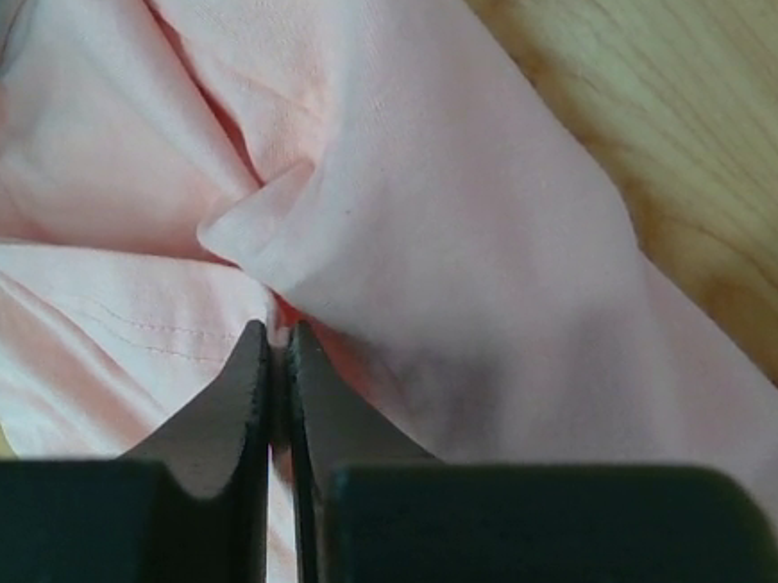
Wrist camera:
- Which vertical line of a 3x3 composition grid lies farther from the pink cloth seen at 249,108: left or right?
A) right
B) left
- A) right
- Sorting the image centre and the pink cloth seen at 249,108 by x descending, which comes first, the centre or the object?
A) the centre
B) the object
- A) the centre
